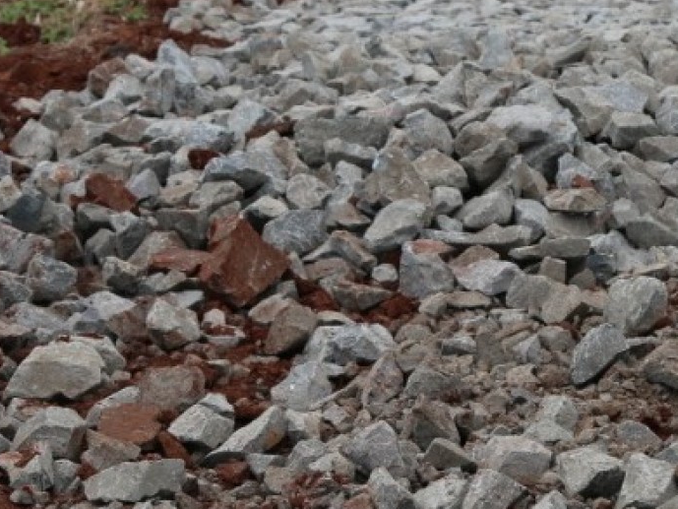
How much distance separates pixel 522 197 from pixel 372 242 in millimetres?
679

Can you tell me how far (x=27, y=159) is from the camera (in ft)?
26.4

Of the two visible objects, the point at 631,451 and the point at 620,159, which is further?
the point at 620,159

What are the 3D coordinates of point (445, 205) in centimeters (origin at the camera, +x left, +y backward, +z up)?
(-44, -734, 20)

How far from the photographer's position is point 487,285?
6.72 m

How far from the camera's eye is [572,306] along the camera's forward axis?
633cm

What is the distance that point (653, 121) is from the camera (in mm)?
7662

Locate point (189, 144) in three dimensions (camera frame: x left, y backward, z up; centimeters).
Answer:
(66, -798, 49)

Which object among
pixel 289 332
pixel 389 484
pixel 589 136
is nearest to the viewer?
pixel 389 484

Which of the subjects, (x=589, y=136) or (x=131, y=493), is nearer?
(x=131, y=493)

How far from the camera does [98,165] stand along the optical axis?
790cm

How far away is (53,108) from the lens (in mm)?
8465

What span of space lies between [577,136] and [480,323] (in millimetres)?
1489

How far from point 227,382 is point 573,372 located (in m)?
1.22

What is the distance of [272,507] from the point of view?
531 centimetres

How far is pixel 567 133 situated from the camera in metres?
7.54

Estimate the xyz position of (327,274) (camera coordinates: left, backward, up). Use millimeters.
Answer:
(45, -7025, -77)

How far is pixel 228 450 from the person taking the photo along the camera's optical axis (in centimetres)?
565

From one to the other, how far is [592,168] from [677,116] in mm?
564

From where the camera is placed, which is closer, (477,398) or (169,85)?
(477,398)

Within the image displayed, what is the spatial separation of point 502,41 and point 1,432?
12.9 feet

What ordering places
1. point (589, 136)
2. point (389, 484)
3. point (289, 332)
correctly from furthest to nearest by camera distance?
point (589, 136) > point (289, 332) > point (389, 484)

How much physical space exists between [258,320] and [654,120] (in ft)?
6.92
